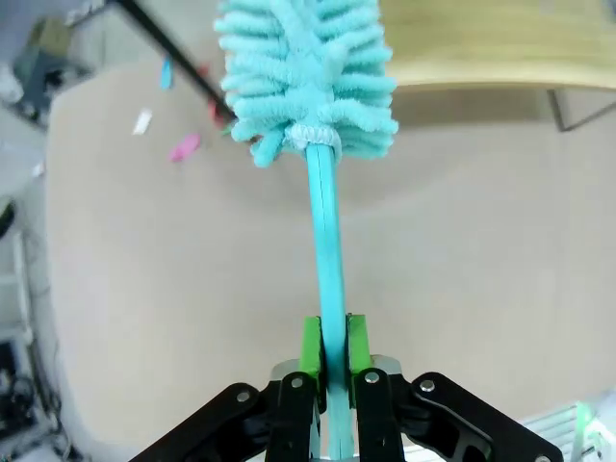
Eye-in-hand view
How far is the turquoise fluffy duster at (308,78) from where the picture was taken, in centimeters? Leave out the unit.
12.2
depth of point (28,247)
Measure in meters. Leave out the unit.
1.463
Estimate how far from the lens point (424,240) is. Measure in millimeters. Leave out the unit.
401
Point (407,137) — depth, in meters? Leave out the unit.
0.403
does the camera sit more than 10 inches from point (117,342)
yes
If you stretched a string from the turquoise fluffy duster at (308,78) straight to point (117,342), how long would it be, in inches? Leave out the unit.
18.8
